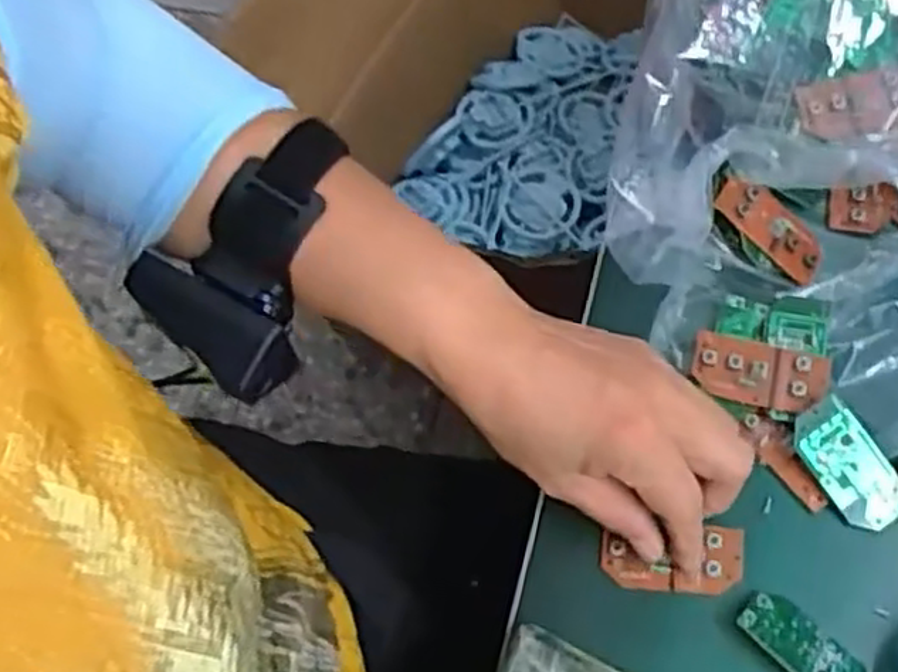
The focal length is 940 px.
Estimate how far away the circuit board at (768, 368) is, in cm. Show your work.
Opposite edges: (692, 361), (827, 392)
Actual size ~ 6.3 cm
Size in the image = sqrt((827 - 692)**2 + (392 - 361)**2) = 139 px
Distance from the camera = focal length * actual size / size in the image = 940 * 6.3 / 139 = 42.6 cm
